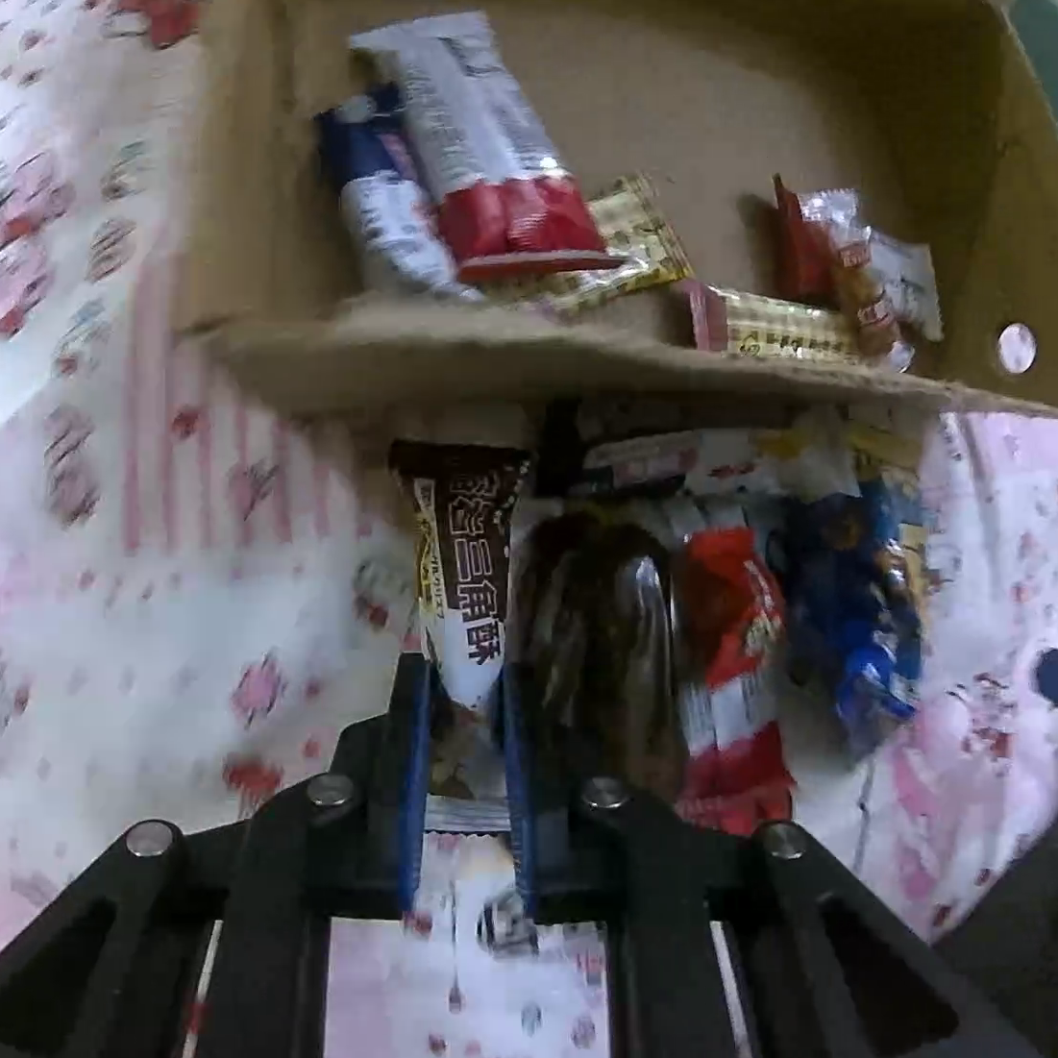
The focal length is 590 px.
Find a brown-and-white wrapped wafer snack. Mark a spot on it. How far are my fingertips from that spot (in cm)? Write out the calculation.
Where the fingertips would meet: pixel (462, 682), depth ≈ 13.1 cm
Brown-and-white wrapped wafer snack: pixel (464, 575), depth ≈ 11.6 cm
Forward = object depth − fingertip depth = 11.6 − 13.1 = -1.5 cm
Right of the fingertips ≈ 0.1 cm
Down from the fingertips ≈ -2.6 cm
Straight-line distance = √(forward² + right² + down²) = √((-1.5)² + 0.1² + (-2.6)²) = 3.0 cm
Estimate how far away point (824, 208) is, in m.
0.15
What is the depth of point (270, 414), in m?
0.14
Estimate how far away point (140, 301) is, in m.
0.14
